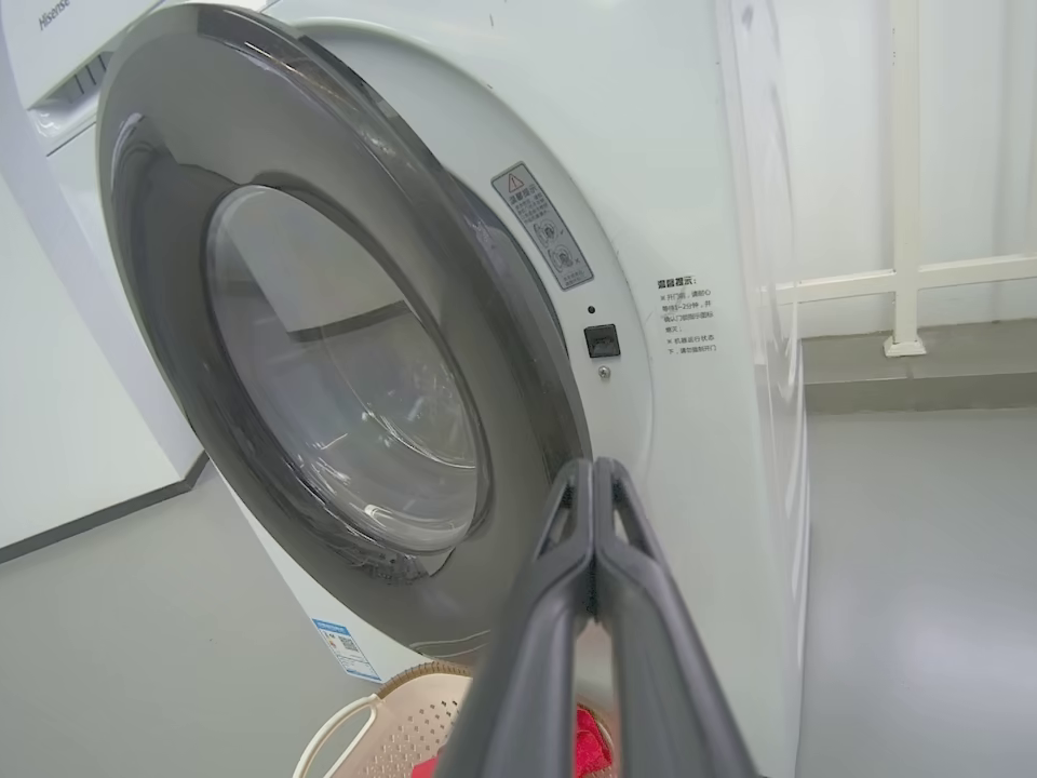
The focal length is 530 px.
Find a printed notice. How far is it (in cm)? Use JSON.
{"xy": [685, 298], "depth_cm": 29.9}
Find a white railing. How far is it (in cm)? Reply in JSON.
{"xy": [915, 273], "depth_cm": 96.0}
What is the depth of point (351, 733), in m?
0.52
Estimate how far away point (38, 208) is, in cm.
137.7
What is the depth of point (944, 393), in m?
0.93
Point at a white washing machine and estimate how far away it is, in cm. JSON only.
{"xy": [483, 128], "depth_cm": 31.8}
